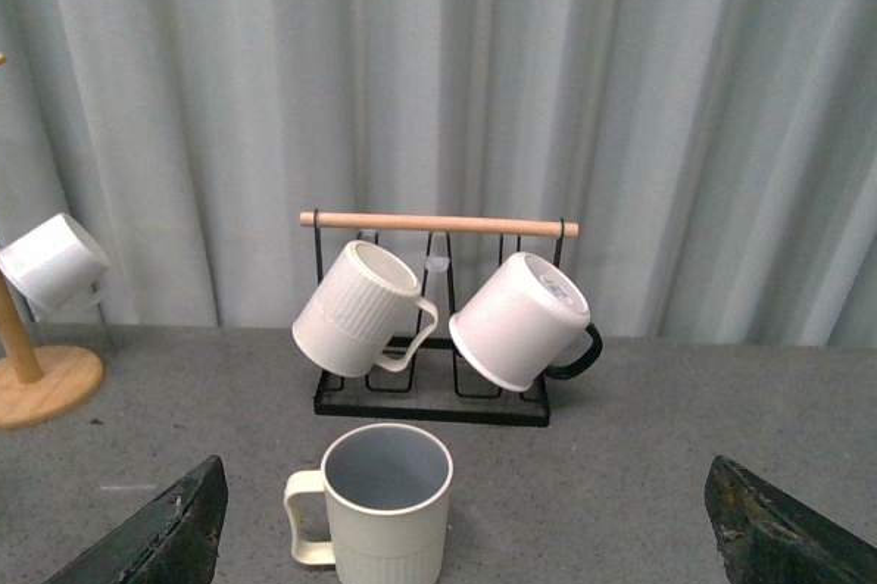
My fingers reach the cup seen at x=384, y=474 once I move 2.5 cm left, 22.8 cm down and 24.5 cm forward.
